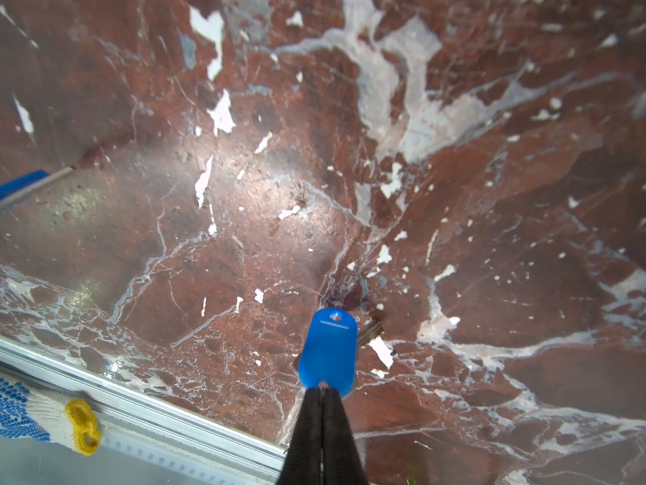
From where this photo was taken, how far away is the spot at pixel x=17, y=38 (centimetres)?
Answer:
~9.3 centimetres
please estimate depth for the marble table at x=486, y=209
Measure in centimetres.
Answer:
~10.5 centimetres
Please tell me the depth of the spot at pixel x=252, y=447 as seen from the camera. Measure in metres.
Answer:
~0.243 metres
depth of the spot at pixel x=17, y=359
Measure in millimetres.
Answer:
~209 millimetres
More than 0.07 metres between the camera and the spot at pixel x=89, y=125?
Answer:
yes
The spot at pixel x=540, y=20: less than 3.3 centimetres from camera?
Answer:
no
